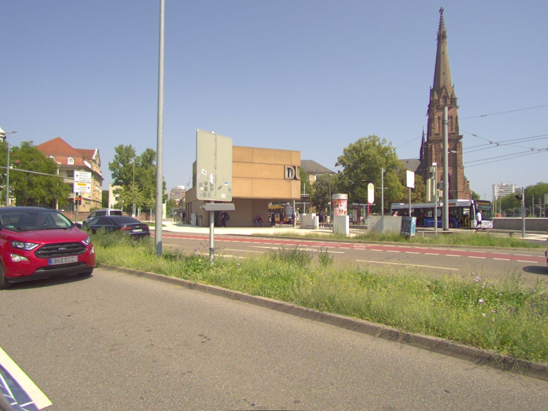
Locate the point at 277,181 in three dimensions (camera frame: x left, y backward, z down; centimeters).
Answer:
(-32, -3331, -225)

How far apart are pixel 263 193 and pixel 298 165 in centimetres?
460

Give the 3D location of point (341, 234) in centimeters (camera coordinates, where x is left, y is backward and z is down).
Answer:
(-384, -1950, 159)

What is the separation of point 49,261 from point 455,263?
406 inches

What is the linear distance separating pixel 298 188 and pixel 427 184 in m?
14.2

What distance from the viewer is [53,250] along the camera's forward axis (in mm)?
6992

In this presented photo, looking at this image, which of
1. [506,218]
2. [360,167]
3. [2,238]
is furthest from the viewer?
[360,167]

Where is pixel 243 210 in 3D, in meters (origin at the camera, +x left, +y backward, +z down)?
(3.22, -35.62, 0.52)

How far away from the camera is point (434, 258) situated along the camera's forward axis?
1138 cm

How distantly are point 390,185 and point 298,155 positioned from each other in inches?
1949

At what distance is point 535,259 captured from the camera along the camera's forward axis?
1102 centimetres

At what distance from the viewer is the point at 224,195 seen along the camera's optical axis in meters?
8.55

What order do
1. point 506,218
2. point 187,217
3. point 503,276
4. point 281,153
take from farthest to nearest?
1. point 187,217
2. point 506,218
3. point 281,153
4. point 503,276

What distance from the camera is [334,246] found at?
15.5 m

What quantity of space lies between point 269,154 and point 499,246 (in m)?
22.1

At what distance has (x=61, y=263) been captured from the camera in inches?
281

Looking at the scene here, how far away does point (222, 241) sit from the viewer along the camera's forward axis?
739 inches

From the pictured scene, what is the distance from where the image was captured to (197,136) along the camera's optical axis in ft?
25.8

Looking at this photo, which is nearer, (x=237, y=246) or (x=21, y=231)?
(x=21, y=231)

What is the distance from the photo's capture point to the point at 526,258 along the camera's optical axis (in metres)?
11.5

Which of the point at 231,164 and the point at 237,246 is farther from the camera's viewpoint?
the point at 237,246

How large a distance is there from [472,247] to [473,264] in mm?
5231

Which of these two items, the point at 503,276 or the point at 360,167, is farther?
the point at 360,167
